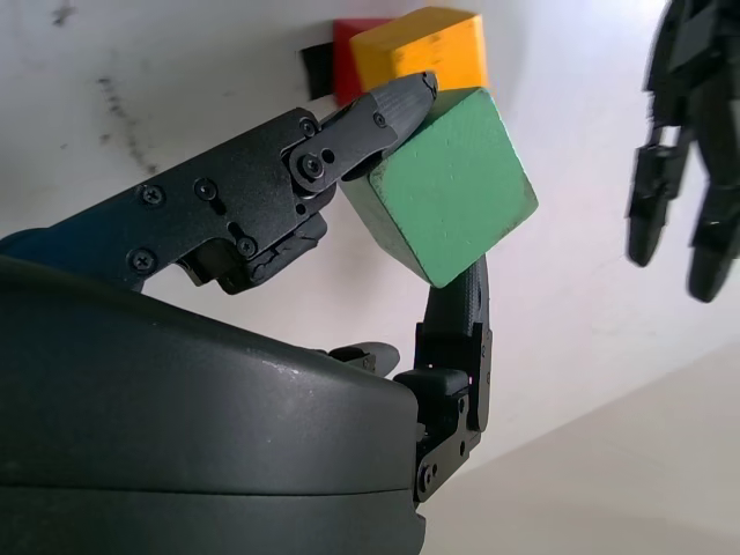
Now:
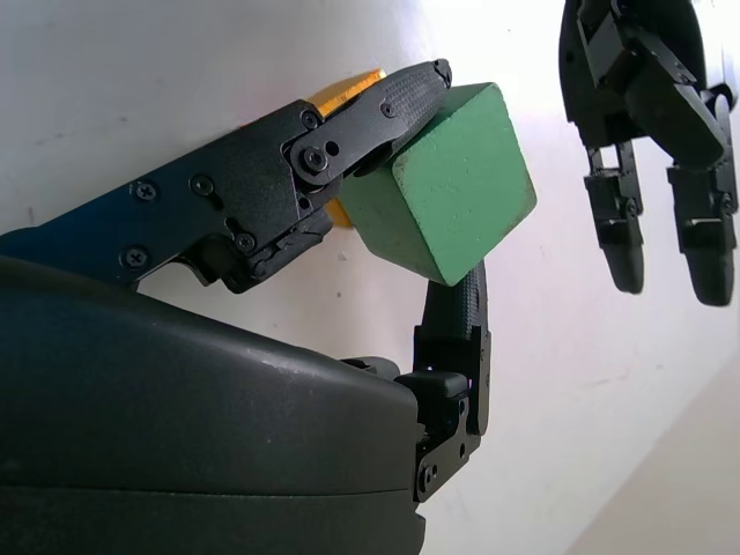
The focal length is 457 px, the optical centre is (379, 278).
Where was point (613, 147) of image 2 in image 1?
[677, 128]
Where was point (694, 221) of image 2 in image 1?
[713, 222]
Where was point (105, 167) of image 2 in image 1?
[209, 32]
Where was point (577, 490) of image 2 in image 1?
[535, 412]
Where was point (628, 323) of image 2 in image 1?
[637, 288]
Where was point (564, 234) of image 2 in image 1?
[607, 192]
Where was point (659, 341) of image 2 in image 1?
[661, 313]
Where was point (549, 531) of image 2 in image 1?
[500, 434]
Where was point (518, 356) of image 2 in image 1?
[523, 289]
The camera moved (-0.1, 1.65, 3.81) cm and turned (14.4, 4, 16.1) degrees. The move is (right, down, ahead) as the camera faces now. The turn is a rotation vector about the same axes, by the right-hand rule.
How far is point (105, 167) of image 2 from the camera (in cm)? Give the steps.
Match in image 1: (209, 32)
Lens distortion: small
With the camera's turn undone = (209, 32) rotated by (-14.4, -4, -16.1) degrees = (144, 214)
Disparity in y = 214 − 167 = 47 px
Pixels from centre = 214 − 278 = -64 px
Depth = (focal length × move down − pixels from centre × move ahead) ÷ disparity = (457 × 1.65 − (-64) × 3.81) ÷ 47 = (754.05 − (-243.84)) ÷ 47 = 997.89 ÷ 47 = 21.2 cm
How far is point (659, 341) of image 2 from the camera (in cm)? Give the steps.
Match in image 1: (661, 313)
Lens distortion: small
With the camera's turn undone = (661, 313) rotated by (-14.4, -4, -16.1) degrees = (641, 351)
Disparity in x = 641 − 659 = -18 px
Pixels from centre = 641 − 379 = 262 px
Depth = (focal length × move right − pixels from centre × move ahead) ÷ disparity = (457 × (-0.1) − 262 × 3.81) ÷ (-18) = (-45.7 − 998.22) ÷ (-18) = -1043.92 ÷ (-18) = 58.0 cm
